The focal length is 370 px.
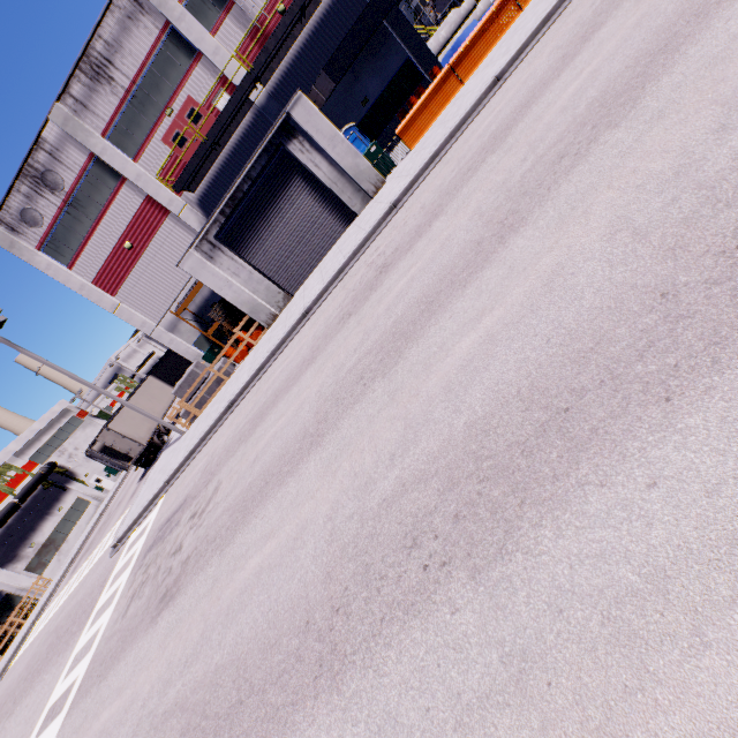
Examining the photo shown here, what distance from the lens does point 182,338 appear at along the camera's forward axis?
26.3 meters

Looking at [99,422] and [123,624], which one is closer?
[123,624]

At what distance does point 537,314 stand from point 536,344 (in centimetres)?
47

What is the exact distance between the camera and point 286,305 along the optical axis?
60.6 ft

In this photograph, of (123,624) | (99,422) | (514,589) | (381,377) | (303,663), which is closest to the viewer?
(514,589)

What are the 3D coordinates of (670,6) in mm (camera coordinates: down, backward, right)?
(-6004, -6109, 4993)

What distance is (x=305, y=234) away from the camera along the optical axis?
17500 mm

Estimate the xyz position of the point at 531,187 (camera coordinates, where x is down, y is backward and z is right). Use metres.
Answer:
(-3.07, -6.23, 2.74)

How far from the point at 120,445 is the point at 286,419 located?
2162 centimetres

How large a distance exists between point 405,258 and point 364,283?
6.24ft

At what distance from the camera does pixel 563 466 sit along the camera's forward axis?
118 inches

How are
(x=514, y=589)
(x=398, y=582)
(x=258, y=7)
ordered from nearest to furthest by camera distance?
(x=514, y=589)
(x=398, y=582)
(x=258, y=7)

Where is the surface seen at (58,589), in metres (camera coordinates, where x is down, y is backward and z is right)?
(16.31, -27.25, -22.95)

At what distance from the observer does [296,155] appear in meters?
15.8

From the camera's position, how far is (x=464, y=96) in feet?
46.4

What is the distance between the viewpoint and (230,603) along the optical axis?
5.99 metres

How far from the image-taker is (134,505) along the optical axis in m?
19.5

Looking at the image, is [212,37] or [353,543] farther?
[212,37]

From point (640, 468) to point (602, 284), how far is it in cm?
206

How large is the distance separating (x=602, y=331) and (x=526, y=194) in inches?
150

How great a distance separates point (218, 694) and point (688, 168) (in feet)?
27.2

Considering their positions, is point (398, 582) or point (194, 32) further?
point (194, 32)

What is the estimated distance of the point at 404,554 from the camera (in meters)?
3.77
